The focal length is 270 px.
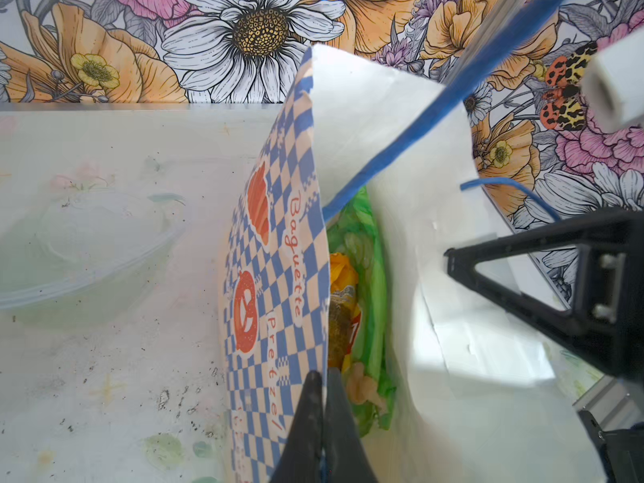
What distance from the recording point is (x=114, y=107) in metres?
0.494

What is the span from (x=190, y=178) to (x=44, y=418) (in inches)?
12.89

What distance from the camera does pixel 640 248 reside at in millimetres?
107

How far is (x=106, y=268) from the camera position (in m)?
0.362

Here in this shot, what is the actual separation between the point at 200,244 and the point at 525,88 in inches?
31.04

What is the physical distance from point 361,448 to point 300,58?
649 mm

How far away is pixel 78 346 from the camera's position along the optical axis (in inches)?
12.50

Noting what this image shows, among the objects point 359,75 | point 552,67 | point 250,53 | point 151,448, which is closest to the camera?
point 359,75

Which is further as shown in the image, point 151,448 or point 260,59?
point 260,59

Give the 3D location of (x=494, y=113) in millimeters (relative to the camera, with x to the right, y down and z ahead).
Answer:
(460, -319, 708)

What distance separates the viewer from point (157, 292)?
1.201 ft

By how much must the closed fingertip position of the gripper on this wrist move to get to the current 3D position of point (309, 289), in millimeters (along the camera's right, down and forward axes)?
(-4, -31, 5)

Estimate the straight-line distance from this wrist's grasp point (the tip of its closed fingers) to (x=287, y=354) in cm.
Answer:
2.1

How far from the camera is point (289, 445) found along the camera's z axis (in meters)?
0.066

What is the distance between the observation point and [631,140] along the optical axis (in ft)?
1.649

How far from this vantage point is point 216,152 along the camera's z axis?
19.69 inches

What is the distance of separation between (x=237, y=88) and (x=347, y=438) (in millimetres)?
641

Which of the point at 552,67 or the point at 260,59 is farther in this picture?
the point at 552,67

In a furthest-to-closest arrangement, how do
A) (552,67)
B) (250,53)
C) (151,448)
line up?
(552,67), (250,53), (151,448)

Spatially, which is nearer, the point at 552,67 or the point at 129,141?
the point at 129,141

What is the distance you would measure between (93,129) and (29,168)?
0.103 metres

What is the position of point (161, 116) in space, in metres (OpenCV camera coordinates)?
(-0.299, -0.217, 0.500)

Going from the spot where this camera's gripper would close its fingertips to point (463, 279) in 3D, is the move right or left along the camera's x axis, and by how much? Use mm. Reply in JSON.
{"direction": "right", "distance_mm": 84}

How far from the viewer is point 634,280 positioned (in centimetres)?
10.9

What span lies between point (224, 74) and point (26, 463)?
1.916ft

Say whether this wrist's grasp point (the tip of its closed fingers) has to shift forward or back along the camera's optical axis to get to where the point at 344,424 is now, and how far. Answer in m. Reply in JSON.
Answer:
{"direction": "back", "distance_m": 0.025}

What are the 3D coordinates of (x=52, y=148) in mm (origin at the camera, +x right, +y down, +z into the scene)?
(-414, -134, 414)
